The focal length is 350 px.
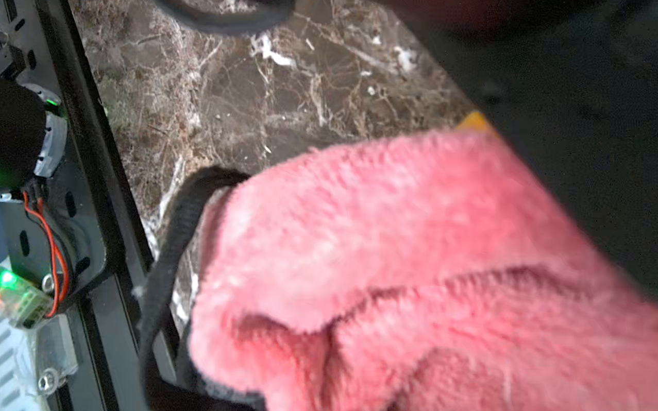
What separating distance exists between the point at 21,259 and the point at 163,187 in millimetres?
98

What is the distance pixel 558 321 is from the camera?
0.069 meters

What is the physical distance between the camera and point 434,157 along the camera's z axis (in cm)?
6.6

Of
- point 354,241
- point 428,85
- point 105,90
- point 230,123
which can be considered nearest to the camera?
point 354,241

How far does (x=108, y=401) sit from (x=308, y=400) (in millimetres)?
167

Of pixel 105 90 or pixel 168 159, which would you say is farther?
pixel 105 90

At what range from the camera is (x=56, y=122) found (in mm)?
198

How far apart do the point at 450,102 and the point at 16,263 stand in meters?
0.254

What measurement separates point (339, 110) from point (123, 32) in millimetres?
162

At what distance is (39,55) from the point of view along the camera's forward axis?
21.8cm

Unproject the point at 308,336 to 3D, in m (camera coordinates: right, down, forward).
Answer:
(-0.005, 0.025, 0.074)

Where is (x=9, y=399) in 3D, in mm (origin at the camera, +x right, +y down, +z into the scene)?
(-184, 104, 197)

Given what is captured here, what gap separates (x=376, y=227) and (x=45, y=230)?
214 millimetres

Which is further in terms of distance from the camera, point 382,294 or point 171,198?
point 171,198

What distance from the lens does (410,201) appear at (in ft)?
0.218

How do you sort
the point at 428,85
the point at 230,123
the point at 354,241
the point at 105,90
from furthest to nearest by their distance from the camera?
the point at 105,90 > the point at 230,123 > the point at 428,85 > the point at 354,241

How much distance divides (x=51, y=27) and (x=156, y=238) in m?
0.179

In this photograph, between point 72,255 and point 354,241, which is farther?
point 72,255

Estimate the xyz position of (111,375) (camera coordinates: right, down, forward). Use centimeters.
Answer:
(-11.6, 8.4, 18.3)

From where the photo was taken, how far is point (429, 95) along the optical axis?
0.496 feet

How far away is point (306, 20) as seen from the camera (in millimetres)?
174

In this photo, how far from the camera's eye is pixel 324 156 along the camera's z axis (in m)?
0.073

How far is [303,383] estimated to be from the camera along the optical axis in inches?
2.78
